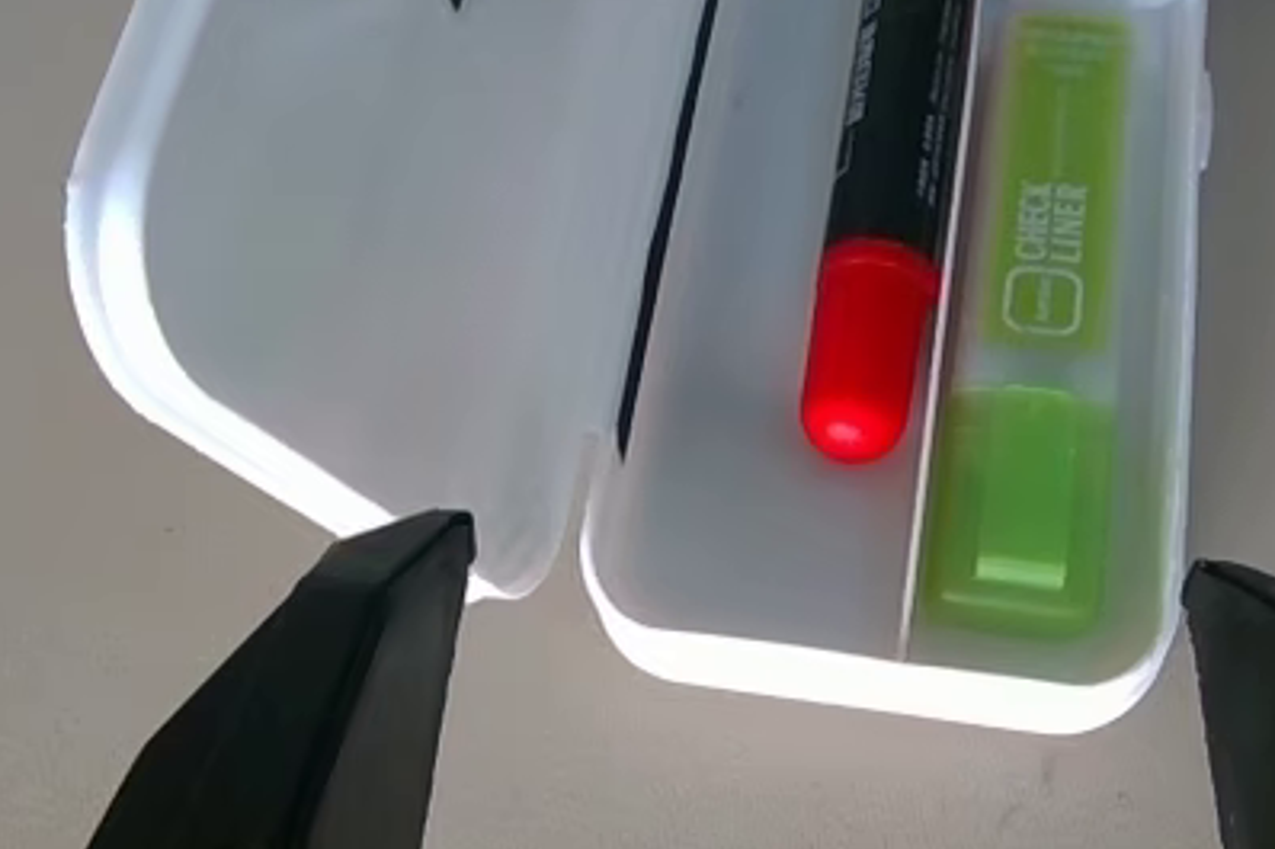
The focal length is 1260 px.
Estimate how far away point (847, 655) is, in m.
0.179
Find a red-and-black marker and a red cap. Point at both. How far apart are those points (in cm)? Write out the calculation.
Red-and-black marker: at (892, 190), depth: about 19.4 cm
Red cap: at (879, 286), depth: about 19.0 cm
Difference in the image plane: about 1.6 cm
Depth difference = 19.4 - 19.0 = 0.4 cm
Distance = sqrt(difference in the image plane^2 + depth difference^2) = sqrt(1.6^2 + 0.4^2) = 1.6 cm
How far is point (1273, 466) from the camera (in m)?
0.192
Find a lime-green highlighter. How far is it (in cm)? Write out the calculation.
Location: (1026, 424)
Opposite edges: (958, 314), (1108, 329)
Apparent span = sqrt((1108 - 958)^2 + (329 - 314)^2) = 151 px
Actual span: about 2.3 cm
Distance = focal length * actual span / apparent span = 1260 * 2.3 / 151 = 19.2 cm
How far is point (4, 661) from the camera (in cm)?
20.4
